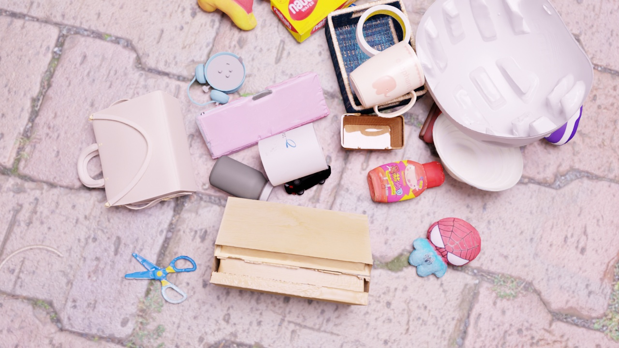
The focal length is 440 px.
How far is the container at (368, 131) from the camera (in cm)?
81.0
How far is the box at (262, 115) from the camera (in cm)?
79.5
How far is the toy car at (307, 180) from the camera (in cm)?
80.8
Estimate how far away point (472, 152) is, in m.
0.77
